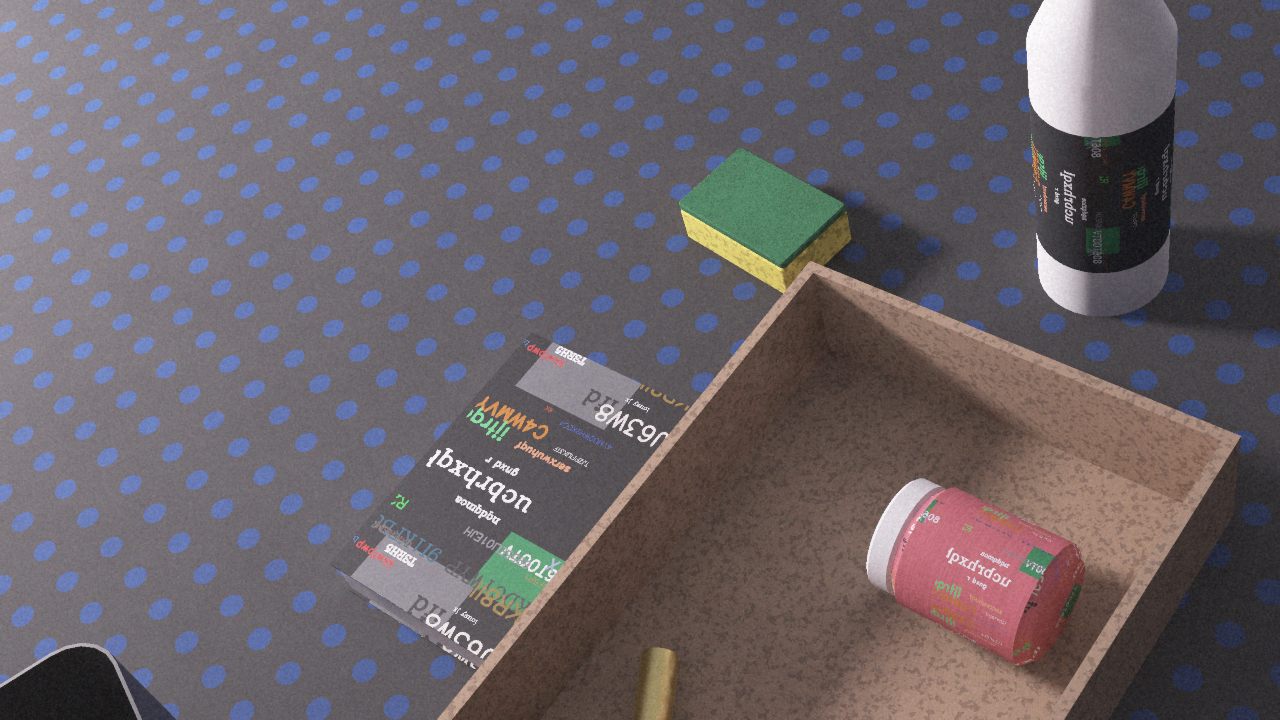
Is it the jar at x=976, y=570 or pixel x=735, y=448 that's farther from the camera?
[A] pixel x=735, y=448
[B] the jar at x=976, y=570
A
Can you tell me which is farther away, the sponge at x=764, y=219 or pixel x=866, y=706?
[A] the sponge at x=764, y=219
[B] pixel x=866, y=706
A
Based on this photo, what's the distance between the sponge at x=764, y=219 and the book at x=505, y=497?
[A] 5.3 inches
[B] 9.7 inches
B
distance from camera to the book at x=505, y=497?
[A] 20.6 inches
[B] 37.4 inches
B
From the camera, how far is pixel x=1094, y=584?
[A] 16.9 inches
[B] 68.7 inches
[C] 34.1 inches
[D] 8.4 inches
C
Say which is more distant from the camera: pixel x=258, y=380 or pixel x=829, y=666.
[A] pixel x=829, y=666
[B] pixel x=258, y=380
B
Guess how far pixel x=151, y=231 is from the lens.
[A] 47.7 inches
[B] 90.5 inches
A
